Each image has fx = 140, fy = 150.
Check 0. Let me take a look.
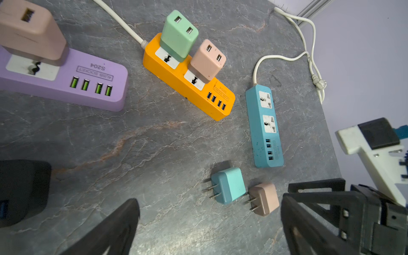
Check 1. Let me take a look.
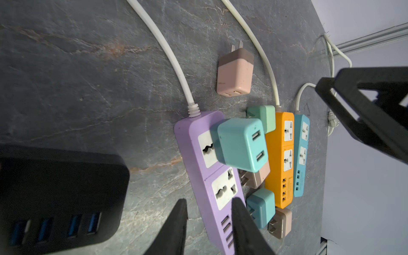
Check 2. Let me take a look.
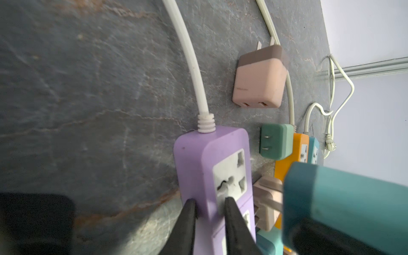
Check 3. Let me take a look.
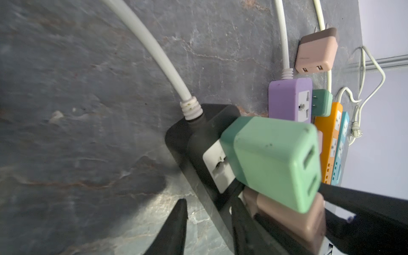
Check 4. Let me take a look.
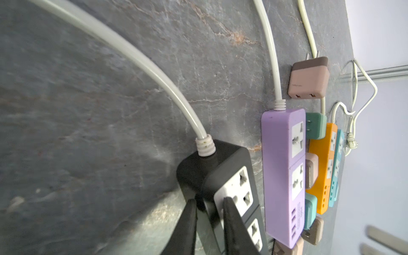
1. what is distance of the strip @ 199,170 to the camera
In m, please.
approx. 0.093 meters
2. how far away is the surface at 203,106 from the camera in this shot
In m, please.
approx. 0.118 meters
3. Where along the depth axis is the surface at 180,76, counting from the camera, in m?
approx. 0.104 meters
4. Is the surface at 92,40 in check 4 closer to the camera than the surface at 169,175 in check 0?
yes
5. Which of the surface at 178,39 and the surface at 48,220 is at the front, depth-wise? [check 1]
the surface at 48,220
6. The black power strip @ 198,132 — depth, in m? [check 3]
approx. 0.083 meters
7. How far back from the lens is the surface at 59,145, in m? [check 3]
approx. 0.071 meters
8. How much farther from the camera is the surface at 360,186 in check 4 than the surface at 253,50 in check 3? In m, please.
0.389 meters
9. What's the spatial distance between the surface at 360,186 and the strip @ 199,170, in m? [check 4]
approx. 0.764 meters
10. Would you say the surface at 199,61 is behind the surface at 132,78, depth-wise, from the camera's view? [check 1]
yes
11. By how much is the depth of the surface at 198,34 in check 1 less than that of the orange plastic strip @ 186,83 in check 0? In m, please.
0.047 meters
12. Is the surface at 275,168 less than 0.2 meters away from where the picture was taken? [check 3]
yes
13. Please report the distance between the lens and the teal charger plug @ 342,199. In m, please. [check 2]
approx. 0.058 meters
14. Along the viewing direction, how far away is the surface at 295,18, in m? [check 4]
approx. 0.210 meters
